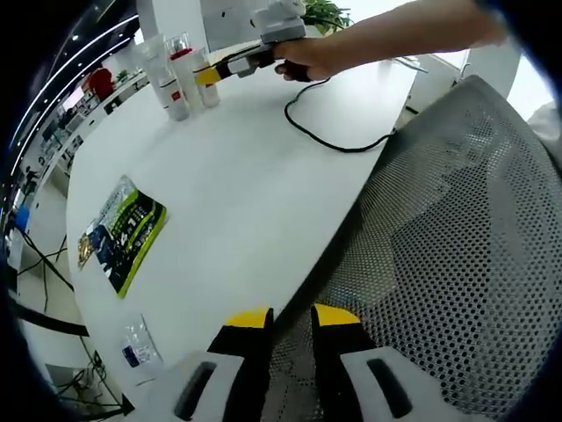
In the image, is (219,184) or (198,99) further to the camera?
(198,99)

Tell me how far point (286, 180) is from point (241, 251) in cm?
8.0

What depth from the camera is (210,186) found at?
0.584 ft

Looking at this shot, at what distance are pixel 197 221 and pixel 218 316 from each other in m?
0.088

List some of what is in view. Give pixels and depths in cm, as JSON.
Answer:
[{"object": "tabletop", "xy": [255, 185], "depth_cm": 17.6}]

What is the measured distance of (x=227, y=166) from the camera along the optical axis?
0.190 metres

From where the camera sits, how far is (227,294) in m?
0.130

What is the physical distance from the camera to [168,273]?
137 millimetres

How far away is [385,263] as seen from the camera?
0.129m

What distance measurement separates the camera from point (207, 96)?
0.835 ft

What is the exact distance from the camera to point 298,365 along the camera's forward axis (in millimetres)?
106

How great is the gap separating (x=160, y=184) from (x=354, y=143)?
9.62 inches

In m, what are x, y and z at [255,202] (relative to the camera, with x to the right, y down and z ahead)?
(-0.032, -0.018, 0.167)

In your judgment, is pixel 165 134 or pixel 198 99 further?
pixel 198 99

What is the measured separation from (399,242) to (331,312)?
82mm

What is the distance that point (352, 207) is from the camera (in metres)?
0.163

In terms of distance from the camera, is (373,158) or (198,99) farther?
(198,99)

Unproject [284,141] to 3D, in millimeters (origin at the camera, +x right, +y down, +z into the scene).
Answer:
(-7, -96, 206)
